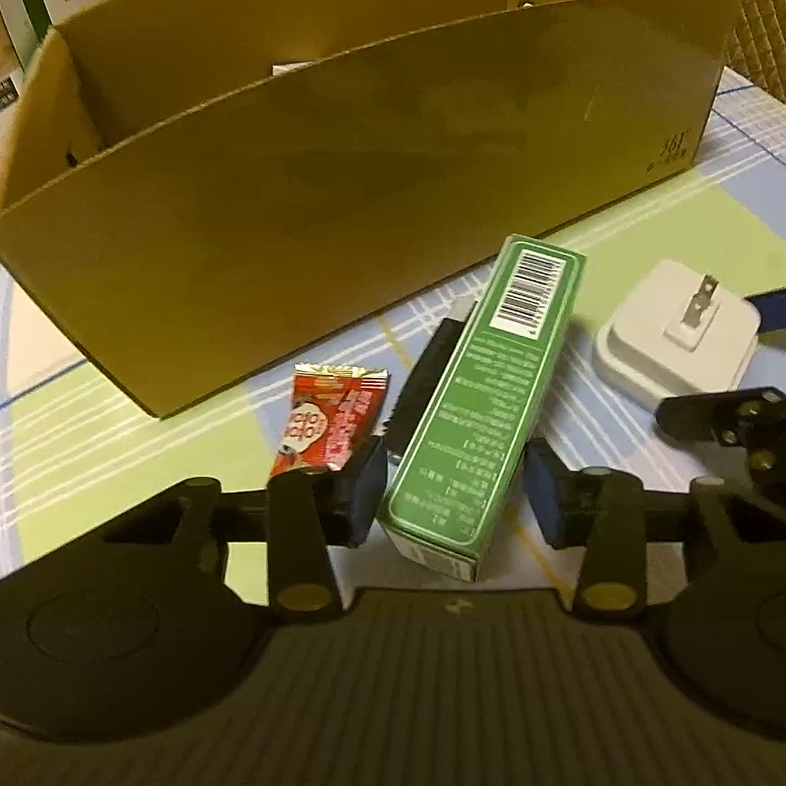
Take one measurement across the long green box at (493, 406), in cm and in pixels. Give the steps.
True size ≈ 3.0 cm
Edges: (438, 386), (534, 422)
Size in pixels = √((534 - 438)² + (422 - 386)²) = 103 px
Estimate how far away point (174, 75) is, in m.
0.28
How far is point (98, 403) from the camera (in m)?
0.21
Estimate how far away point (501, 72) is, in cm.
16.8
